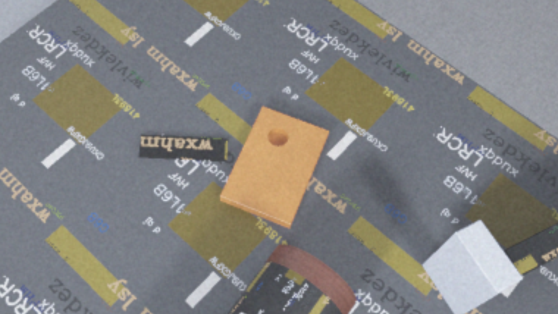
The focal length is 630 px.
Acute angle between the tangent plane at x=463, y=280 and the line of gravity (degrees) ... 0
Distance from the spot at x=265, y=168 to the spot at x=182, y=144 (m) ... 0.07
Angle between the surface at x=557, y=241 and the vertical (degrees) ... 90
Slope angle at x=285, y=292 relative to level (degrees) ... 13
